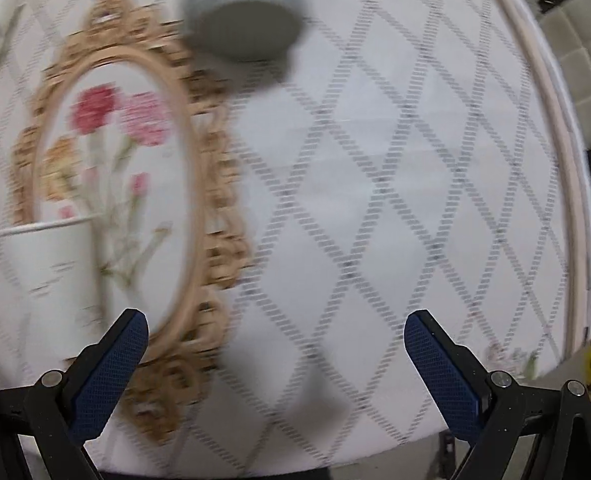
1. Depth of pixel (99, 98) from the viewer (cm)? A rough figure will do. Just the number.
19
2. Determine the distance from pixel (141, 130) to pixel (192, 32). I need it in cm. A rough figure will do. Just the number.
8
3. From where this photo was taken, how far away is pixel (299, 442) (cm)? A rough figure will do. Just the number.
21
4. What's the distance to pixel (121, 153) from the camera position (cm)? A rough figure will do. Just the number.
19
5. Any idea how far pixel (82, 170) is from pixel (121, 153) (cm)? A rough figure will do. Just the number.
4
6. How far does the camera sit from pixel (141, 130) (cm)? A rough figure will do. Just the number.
19
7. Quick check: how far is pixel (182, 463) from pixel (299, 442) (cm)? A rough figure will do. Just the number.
10
